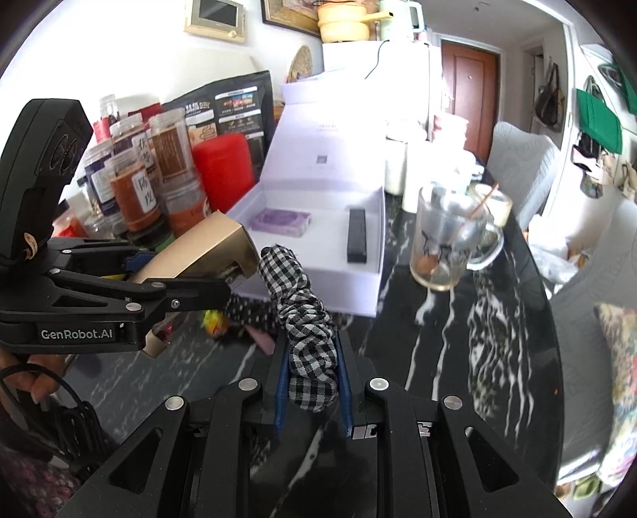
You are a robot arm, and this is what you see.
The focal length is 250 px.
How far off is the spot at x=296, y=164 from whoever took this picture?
Roughly 0.412 m.

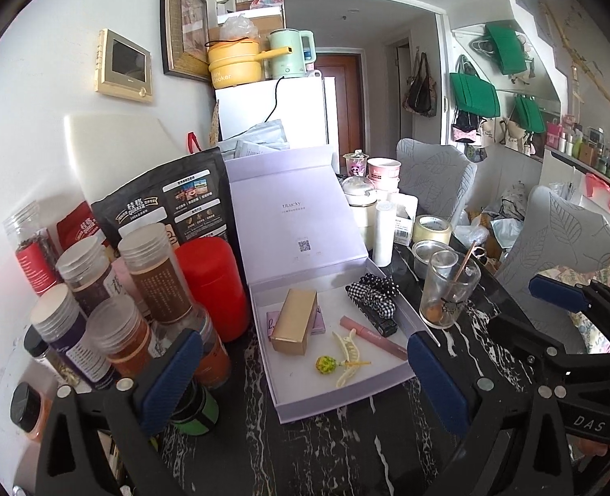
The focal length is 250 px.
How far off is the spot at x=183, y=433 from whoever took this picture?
Roughly 0.234 m.

